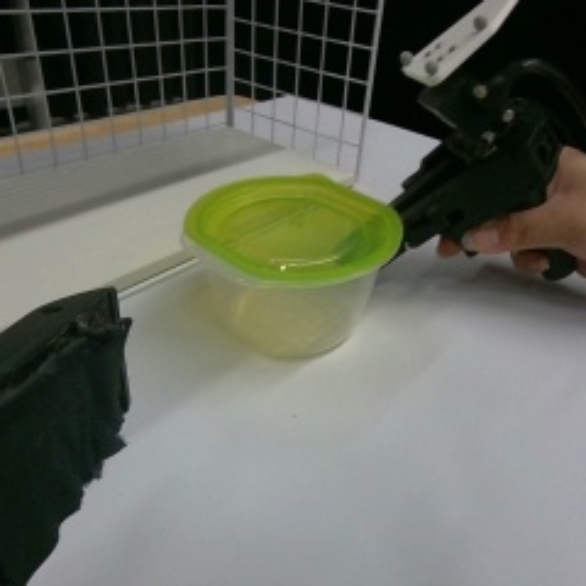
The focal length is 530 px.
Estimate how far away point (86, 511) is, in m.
0.191
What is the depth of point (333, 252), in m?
0.310
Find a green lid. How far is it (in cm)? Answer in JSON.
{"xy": [294, 230], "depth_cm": 31.2}
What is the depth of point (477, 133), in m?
0.281
